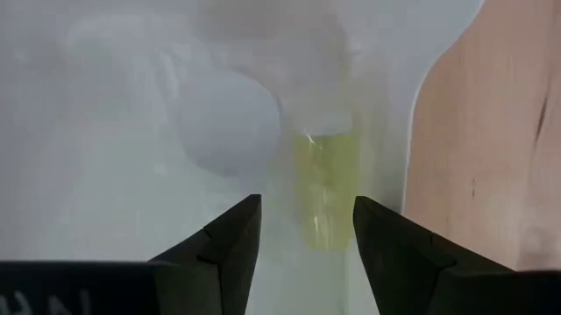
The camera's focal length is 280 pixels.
Find the difference in distance from the camera, the surface at (535,157) versus the surface at (144,91).

The surface at (535,157) is 3.1 cm farther back.

How far is the surface at (136,215) from me, looking through this camera?

Estimated at 13.8 cm.

The surface at (234,258) and the surface at (371,34): which one is nearer to the camera?

That's the surface at (234,258).

